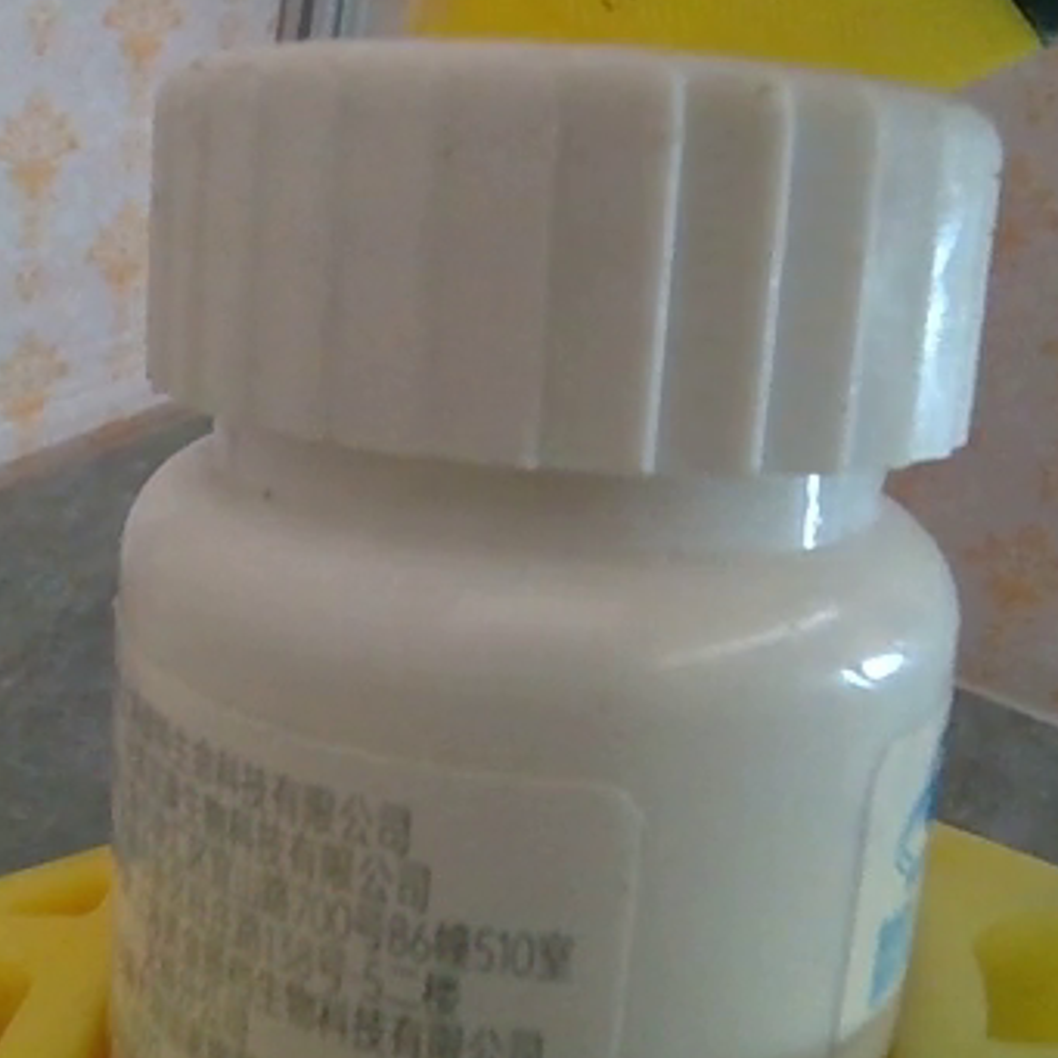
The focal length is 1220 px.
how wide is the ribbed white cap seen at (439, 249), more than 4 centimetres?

nope

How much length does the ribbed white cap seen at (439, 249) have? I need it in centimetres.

3.7 centimetres

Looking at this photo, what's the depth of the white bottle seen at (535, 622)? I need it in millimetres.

47 millimetres

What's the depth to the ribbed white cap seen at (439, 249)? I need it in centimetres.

4.5 centimetres

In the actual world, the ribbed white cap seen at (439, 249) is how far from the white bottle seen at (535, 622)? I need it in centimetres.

1.5 centimetres

